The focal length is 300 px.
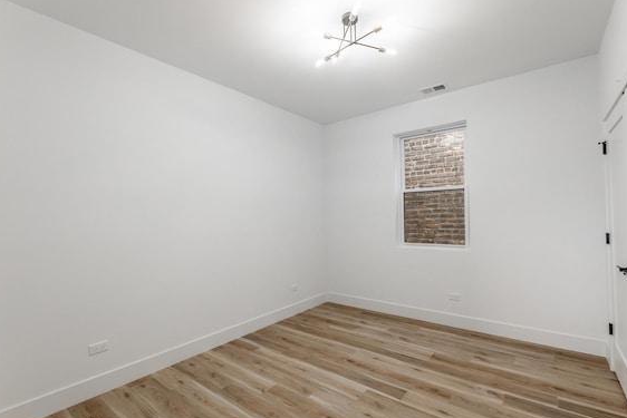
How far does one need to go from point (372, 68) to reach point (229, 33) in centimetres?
142

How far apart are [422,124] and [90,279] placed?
3.89 m

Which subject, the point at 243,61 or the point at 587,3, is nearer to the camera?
the point at 587,3

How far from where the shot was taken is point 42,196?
2.30 m

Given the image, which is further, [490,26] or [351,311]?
[351,311]

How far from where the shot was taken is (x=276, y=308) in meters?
4.04

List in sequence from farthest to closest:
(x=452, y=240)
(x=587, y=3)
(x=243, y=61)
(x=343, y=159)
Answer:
(x=343, y=159), (x=452, y=240), (x=243, y=61), (x=587, y=3)

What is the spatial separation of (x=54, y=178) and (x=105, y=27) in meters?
1.26

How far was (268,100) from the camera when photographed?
400cm

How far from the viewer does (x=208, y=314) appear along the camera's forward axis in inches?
129

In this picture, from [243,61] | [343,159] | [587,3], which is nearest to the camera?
[587,3]

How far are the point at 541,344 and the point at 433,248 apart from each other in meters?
1.47

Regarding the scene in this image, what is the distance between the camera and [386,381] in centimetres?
246

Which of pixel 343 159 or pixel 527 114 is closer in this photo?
pixel 527 114

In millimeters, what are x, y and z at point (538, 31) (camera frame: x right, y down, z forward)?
(1881, -1479, 2441)

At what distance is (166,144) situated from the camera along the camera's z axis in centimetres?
304

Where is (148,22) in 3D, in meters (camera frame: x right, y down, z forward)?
(-1.27, -1.45, 2.43)

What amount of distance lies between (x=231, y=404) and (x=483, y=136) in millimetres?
3656

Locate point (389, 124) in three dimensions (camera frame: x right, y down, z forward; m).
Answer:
(1.09, -1.20, 4.21)

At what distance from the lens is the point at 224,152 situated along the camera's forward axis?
354cm

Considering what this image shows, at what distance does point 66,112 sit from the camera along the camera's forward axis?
2.44 m

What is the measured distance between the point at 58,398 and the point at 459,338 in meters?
3.63

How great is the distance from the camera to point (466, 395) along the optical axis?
2.21 m
